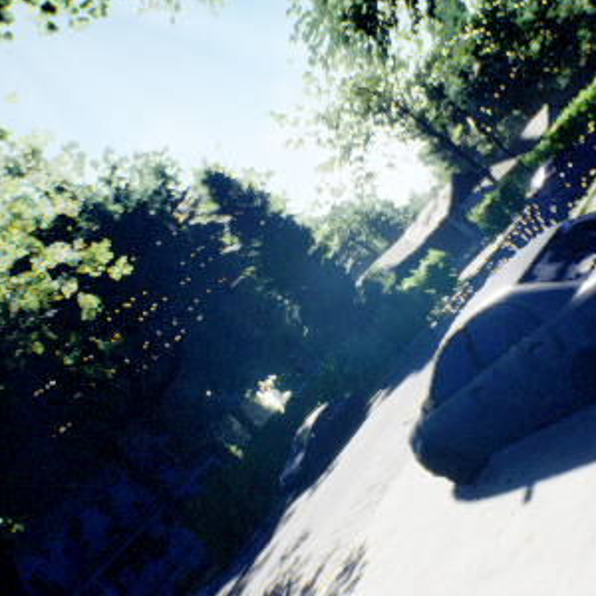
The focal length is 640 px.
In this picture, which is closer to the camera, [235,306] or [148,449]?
[148,449]

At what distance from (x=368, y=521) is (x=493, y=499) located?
4.76 m

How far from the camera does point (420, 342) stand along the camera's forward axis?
31.5 meters

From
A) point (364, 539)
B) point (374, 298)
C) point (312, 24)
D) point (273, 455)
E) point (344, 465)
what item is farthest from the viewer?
point (374, 298)

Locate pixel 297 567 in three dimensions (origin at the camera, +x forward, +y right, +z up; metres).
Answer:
(13.31, 0.04, -5.52)

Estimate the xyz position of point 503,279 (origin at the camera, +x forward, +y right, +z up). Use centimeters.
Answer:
(639, 214, 20)

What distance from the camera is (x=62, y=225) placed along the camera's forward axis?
5434 cm

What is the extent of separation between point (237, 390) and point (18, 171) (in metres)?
31.2

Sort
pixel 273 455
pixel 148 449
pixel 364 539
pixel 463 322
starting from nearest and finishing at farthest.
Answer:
pixel 463 322 → pixel 364 539 → pixel 273 455 → pixel 148 449

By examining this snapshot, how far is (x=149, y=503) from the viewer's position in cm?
4594

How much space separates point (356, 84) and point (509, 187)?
26.2m

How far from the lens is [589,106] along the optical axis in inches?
2553

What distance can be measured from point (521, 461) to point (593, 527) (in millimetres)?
2365

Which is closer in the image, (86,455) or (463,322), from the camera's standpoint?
(463,322)

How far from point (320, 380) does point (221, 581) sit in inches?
448

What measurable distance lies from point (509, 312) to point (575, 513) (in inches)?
75.7

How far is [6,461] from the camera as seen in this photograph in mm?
64130

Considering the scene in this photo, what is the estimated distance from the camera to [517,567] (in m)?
5.27

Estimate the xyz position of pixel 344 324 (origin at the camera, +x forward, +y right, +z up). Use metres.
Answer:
(40.77, 3.14, -1.69)

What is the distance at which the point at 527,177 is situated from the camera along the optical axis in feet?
215

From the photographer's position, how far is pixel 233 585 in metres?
20.1

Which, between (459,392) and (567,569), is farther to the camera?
(459,392)

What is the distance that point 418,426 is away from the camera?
807 cm
